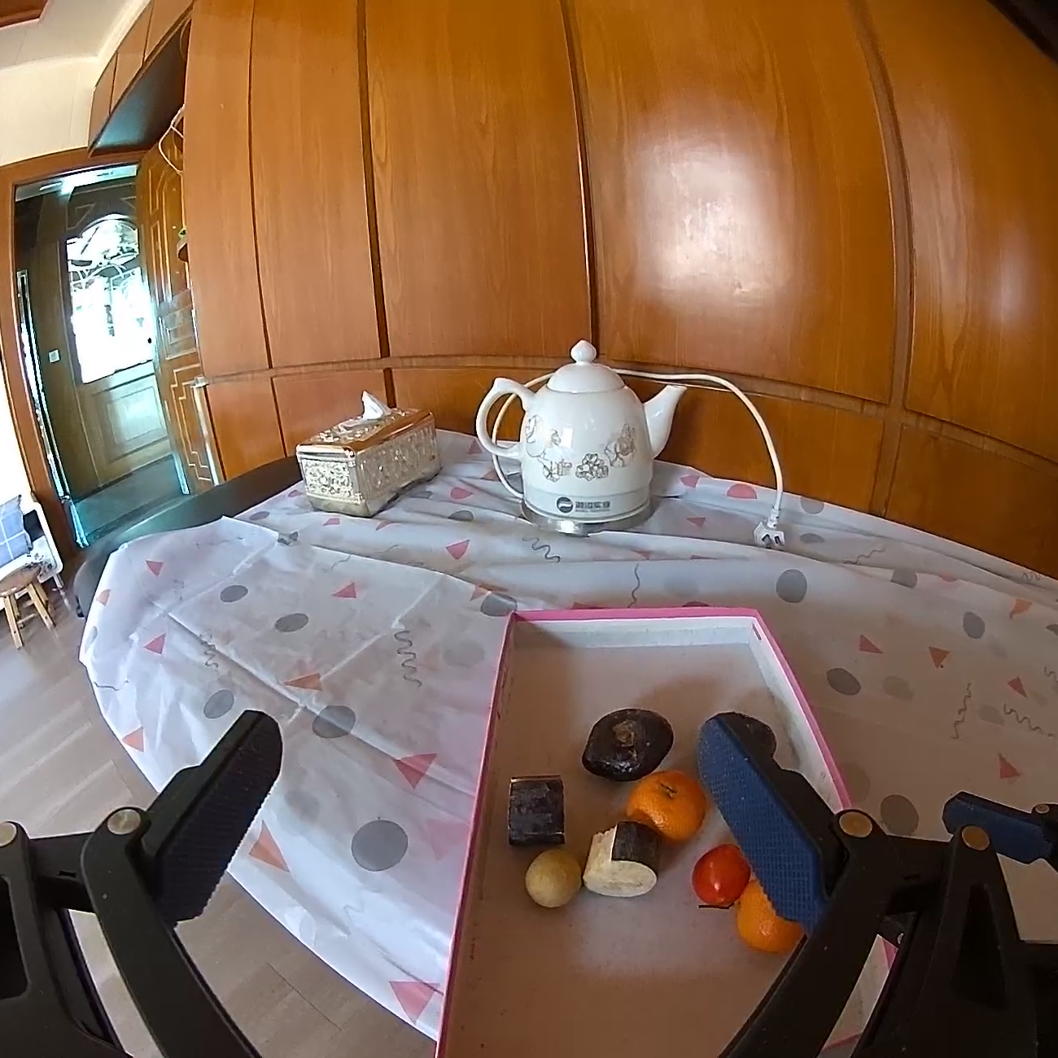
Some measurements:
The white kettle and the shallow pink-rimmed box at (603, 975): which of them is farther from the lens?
The white kettle.
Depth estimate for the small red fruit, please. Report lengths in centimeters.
16.9 centimetres.
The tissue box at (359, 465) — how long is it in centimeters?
19.0 centimetres.
